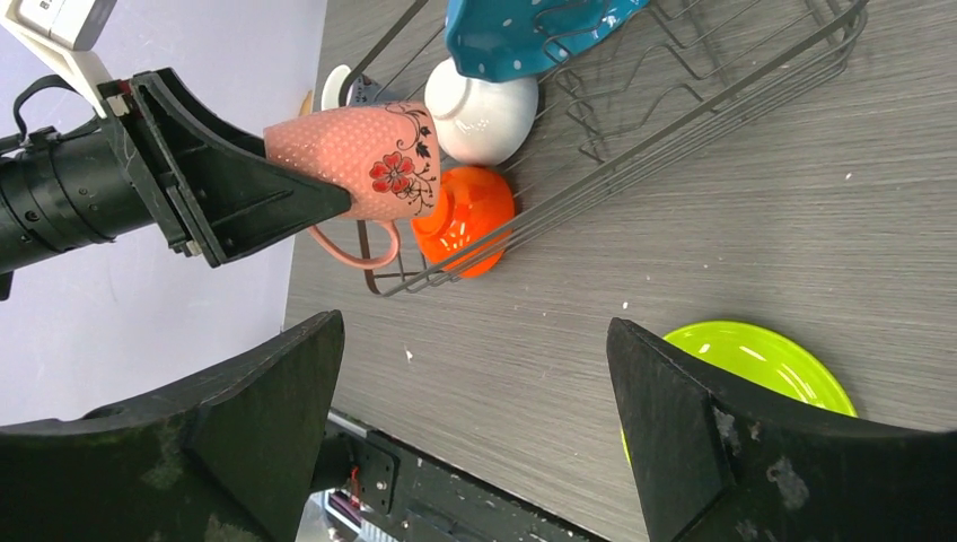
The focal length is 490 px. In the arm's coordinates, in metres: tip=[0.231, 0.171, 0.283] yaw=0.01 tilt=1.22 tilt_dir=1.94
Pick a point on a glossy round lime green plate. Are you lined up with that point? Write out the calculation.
Glossy round lime green plate: at (739, 347)
Spot straight below the gripper: (730, 350)
Offset right in the image ≈ 0.006 m
Offset up in the image ≈ 0.003 m
Image right, in the arm's axes = (cos(yaw), sin(yaw)) = (cos(0.01), sin(0.01)) = (1.000, 0.010)
Image up, in the arm's axes = (-sin(yaw), cos(yaw)) = (-0.010, 1.000)
Move = offset right × image right + offset up × image up = 0.006 × (1.000, 0.010) + 0.003 × (-0.010, 1.000) = (0.006, 0.003) m
Goal = tip + move = (0.231, 0.171) + (0.006, 0.003) = (0.237, 0.174) m
Distance to move = √(0.006² + 0.003²) = 0.007 m
Lined up (within 0.02 m)? 0.007 < 0.02, so yes
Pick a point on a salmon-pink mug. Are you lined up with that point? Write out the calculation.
Salmon-pink mug: at (363, 147)
Spot straight below the gripper: (730, 350)
Offset right in the image ≈ -0.138 m
Offset up in the image ≈ 0.119 m
Image right, in the arm's axes = (cos(yaw), sin(yaw)) = (cos(0.01), sin(0.01)) = (1.000, 0.010)
Image up, in the arm's axes = (-sin(yaw), cos(yaw)) = (-0.010, 1.000)
Move = offset right × image right + offset up × image up = -0.138 × (1.000, 0.010) + 0.119 × (-0.010, 1.000) = (-0.139, 0.118) m
Goal = tip + move = (0.231, 0.171) + (-0.139, 0.118) = (0.092, 0.289) m
Distance to move = √((-0.139)² + 0.118²) = 0.182 m
Lined up (within 0.02 m)? 0.182 ≥ 0.02, so no
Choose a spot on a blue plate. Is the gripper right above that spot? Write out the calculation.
Blue plate: at (507, 34)
Spot straight below the gripper: (730, 350)
Offset right in the image ≈ -0.111 m
Offset up in the image ≈ 0.241 m
Image right, in the arm's axes = (cos(yaw), sin(yaw)) = (cos(0.01), sin(0.01)) = (1.000, 0.010)
Image up, in the arm's axes = (-sin(yaw), cos(yaw)) = (-0.010, 1.000)
Move = offset right × image right + offset up × image up = -0.111 × (1.000, 0.010) + 0.241 × (-0.010, 1.000) = (-0.113, 0.240) m
Goal = tip + move = (0.231, 0.171) + (-0.113, 0.240) = (0.118, 0.411) m
Distance to move = √((-0.113)² + 0.240²) = 0.265 m
Lined up (within 0.02 m)? 0.265 ≥ 0.02, so no
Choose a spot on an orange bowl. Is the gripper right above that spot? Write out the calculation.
Orange bowl: at (476, 202)
Spot straight below the gripper: (730, 350)
Offset right in the image ≈ -0.188 m
Offset up in the image ≈ 0.134 m
Image right, in the arm's axes = (cos(yaw), sin(yaw)) = (cos(0.01), sin(0.01)) = (1.000, 0.010)
Image up, in the arm's axes = (-sin(yaw), cos(yaw)) = (-0.010, 1.000)
Move = offset right × image right + offset up × image up = -0.188 × (1.000, 0.010) + 0.134 × (-0.010, 1.000) = (-0.189, 0.132) m
Goal = tip + move = (0.231, 0.171) + (-0.189, 0.132) = (0.042, 0.303) m
Distance to move = √((-0.189)² + 0.132²) = 0.231 m
Lined up (within 0.02 m)? 0.231 ≥ 0.02, so no
